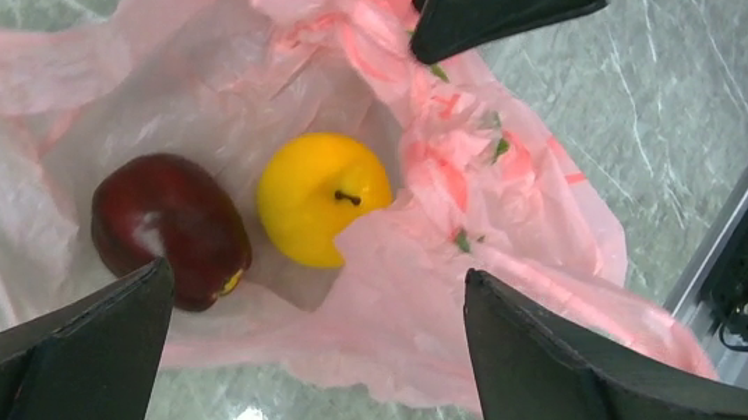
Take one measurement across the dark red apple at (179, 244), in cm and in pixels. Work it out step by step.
Actual size ~ 8.3 cm
Edges: (115, 172), (223, 293)
Size in pixels = sqrt((223 - 115)**2 + (293 - 172)**2) = 162 px
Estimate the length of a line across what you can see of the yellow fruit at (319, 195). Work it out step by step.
Actual size ~ 7.9 cm
Edges: (278, 249), (361, 142)
Size in pixels = sqrt((361 - 278)**2 + (249 - 142)**2) = 135 px
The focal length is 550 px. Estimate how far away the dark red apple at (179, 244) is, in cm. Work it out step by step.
Distance from the camera = focal length * actual size / size in pixels = 550 * 8.3 / 162 = 28.2 cm
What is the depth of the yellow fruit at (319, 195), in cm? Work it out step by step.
Distance from the camera = focal length * actual size / size in pixels = 550 * 7.9 / 135 = 32.2 cm
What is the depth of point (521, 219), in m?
0.260
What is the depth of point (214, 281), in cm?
28.3
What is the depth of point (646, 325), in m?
0.198
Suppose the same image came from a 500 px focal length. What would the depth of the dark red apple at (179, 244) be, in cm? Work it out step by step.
Distance from the camera = focal length * actual size / size in pixels = 500 * 8.3 / 162 = 25.6 cm
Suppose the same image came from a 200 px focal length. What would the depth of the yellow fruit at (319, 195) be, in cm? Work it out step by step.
Distance from the camera = focal length * actual size / size in pixels = 200 * 7.9 / 135 = 11.7 cm
